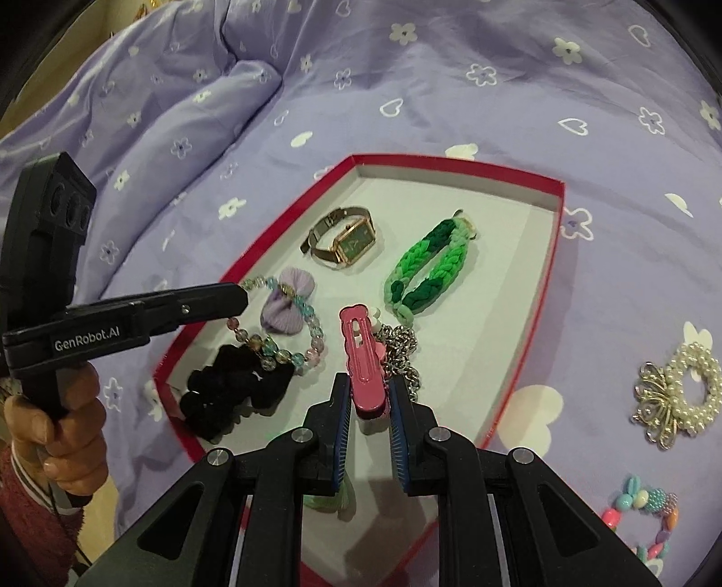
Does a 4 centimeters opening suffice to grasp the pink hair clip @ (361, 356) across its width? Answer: Yes
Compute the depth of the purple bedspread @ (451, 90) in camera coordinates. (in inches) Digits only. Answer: 10.5
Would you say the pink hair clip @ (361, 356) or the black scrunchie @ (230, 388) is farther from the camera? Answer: black scrunchie
